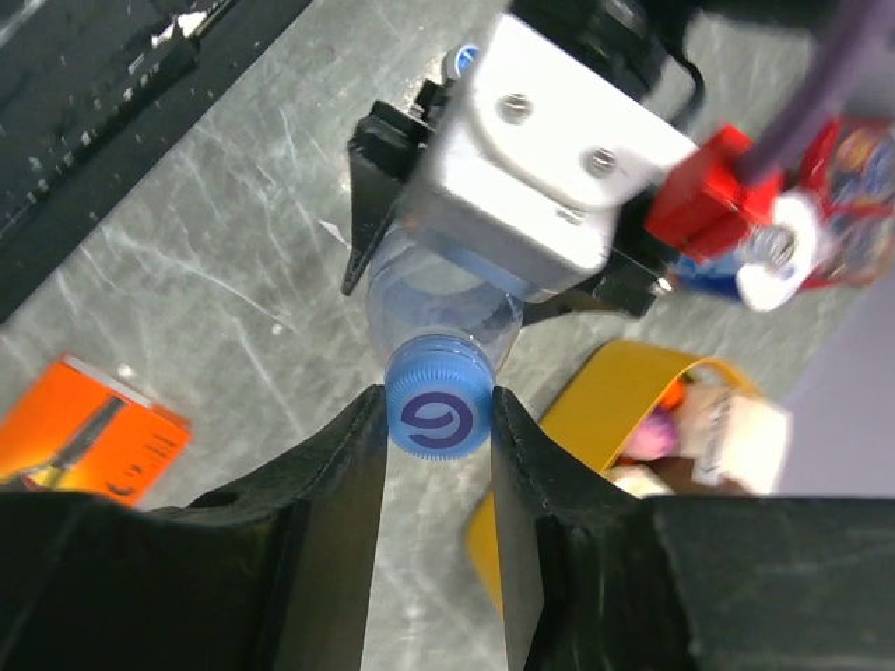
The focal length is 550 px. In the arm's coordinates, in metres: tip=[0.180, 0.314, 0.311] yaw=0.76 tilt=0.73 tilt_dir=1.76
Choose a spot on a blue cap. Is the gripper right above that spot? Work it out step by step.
Blue cap: at (439, 376)
Going straight down, the gripper lands at: (438, 400)
Gap right in the image ≈ -0.002 m
Gap up in the image ≈ 0.010 m
Image right, in the arm's axes = (cos(yaw), sin(yaw)) = (cos(0.76), sin(0.76)) = (0.725, 0.689)
Image up, in the arm's axes = (-sin(yaw), cos(yaw)) = (-0.689, 0.725)
Move = gap right × image right + gap up × image up = -0.002 × (0.725, 0.689) + 0.010 × (-0.689, 0.725) = (-0.008, 0.006) m
New position = tip + move = (0.180, 0.314) + (-0.008, 0.006) = (0.172, 0.320) m
Distance to move = √((-0.008)² + 0.006²) = 0.010 m
Lined up (within 0.02 m)? 0.010 < 0.02, so yes
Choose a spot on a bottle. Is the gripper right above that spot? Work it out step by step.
Bottle: at (445, 327)
Going straight down, the gripper lands at: (438, 400)
Gap right in the image ≈ 0.012 m
Gap up in the image ≈ 0.014 m
Image right, in the arm's axes = (cos(yaw), sin(yaw)) = (cos(0.76), sin(0.76)) = (0.725, 0.689)
Image up, in the arm's axes = (-sin(yaw), cos(yaw)) = (-0.689, 0.725)
Move = gap right × image right + gap up × image up = 0.012 × (0.725, 0.689) + 0.014 × (-0.689, 0.725) = (-0.001, 0.018) m
New position = tip + move = (0.180, 0.314) + (-0.001, 0.018) = (0.179, 0.332) m
Distance to move = √((-0.001)² + 0.018²) = 0.018 m
Lined up (within 0.02 m)? 0.018 < 0.02, so yes
